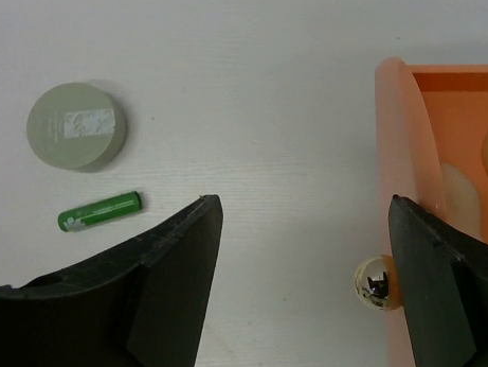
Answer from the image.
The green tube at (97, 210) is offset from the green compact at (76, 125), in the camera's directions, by 18 mm to the right, 72 mm down and 0 mm forward.
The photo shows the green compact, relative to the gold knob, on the left.
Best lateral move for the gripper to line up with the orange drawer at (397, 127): right.
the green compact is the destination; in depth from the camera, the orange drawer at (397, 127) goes farther
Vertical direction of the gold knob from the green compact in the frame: down
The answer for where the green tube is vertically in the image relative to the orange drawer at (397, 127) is down.
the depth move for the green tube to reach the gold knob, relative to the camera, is closer
